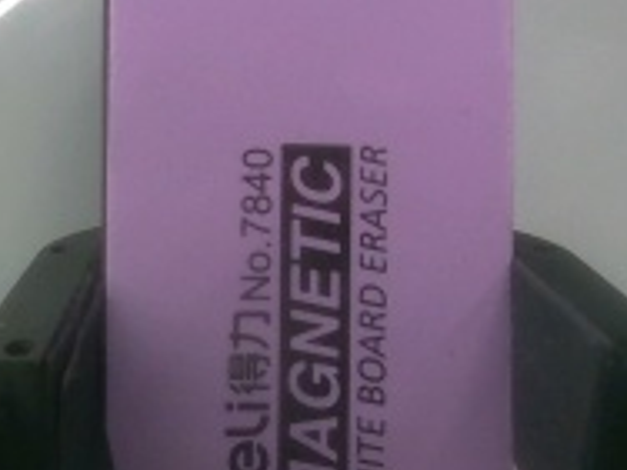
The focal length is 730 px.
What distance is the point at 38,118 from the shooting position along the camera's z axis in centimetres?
10.4

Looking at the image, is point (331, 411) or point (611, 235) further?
point (611, 235)

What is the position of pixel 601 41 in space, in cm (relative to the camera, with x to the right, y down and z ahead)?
(6.6, -4.5, 17.7)

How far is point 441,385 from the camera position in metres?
0.089

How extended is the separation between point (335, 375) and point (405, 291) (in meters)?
0.013

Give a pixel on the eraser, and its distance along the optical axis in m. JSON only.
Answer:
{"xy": [305, 288], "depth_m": 0.086}

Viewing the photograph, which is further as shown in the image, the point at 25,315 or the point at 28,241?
the point at 28,241

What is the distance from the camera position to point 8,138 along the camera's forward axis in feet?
0.334

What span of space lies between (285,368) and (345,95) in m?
0.033

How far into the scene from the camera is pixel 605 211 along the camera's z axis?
0.177 meters

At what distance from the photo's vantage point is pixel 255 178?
0.085 m

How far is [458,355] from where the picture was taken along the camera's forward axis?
0.293ft

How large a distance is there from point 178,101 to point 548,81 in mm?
110

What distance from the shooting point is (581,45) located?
173mm

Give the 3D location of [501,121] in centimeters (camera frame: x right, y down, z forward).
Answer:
(2.2, -1.4, 9.0)

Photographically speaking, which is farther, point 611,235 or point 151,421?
point 611,235

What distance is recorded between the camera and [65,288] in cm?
7.9

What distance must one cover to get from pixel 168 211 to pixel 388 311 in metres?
0.029
